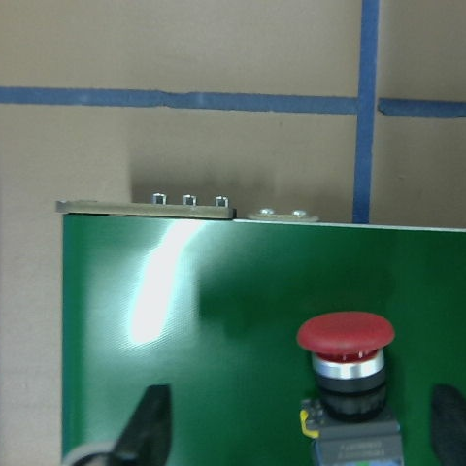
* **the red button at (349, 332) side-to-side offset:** right 2 centimeters
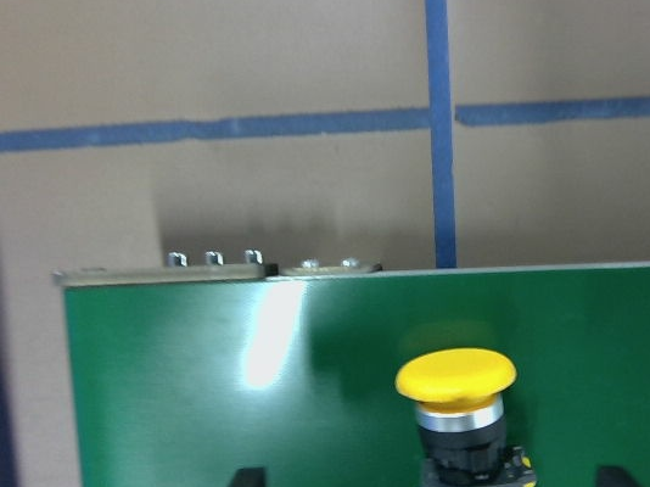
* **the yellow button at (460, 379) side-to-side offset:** right 1 centimeter
